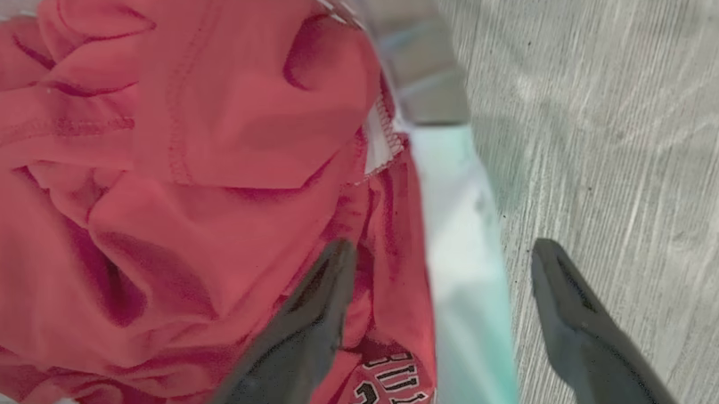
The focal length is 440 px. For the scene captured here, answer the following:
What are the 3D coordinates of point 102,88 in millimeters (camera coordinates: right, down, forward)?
(-98, -44, 184)

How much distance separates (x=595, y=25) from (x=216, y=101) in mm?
167

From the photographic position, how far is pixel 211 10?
15.0 cm

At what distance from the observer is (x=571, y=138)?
0.20 meters

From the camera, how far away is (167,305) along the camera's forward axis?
0.19 metres

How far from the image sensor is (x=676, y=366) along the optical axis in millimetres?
214

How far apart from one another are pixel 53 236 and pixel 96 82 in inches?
2.72

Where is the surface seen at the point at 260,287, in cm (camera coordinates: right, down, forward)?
(-3.8, 3.4, 18.5)

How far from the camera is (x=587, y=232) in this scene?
211 mm

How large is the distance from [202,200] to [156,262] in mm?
34

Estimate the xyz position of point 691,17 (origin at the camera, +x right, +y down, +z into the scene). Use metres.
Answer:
(0.152, -0.086, 0.175)

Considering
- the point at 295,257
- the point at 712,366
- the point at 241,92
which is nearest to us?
the point at 241,92

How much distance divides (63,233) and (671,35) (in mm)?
283

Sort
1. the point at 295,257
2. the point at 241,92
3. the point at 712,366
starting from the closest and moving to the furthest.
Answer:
the point at 241,92 < the point at 295,257 < the point at 712,366

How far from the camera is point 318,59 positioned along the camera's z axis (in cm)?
16.2

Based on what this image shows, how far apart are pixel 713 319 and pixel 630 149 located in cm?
10.4

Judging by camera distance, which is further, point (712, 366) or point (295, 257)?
point (712, 366)

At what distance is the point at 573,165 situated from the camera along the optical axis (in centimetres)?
20.5

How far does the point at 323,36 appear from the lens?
0.16m

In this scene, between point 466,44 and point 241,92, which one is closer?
point 241,92

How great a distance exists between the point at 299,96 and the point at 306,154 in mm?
20

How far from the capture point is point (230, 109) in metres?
0.15

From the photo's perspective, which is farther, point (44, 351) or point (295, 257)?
point (44, 351)
